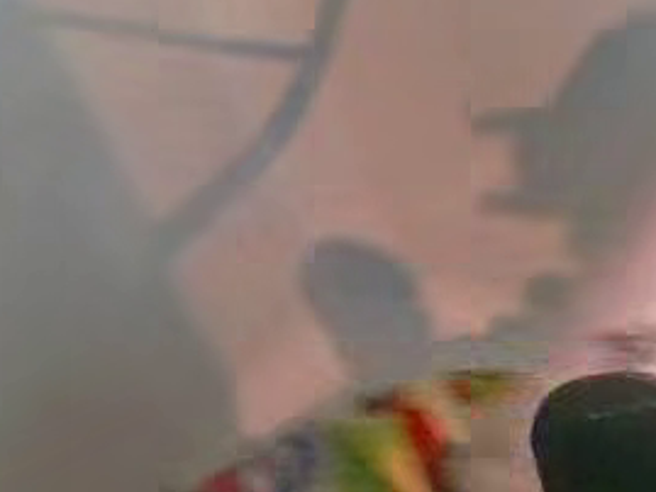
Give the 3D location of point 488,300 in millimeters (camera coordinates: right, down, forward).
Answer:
(32, 12, 212)

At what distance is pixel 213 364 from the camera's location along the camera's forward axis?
0.21 meters

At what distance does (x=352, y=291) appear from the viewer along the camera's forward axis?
0.745ft

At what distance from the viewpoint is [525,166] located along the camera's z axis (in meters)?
0.19

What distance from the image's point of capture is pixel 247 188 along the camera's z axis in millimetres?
216

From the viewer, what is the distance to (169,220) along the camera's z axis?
211 mm

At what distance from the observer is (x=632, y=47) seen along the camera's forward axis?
16.1 cm

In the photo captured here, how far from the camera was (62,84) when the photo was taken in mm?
194

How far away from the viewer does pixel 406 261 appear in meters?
0.22

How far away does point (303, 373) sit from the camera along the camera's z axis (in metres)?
0.22
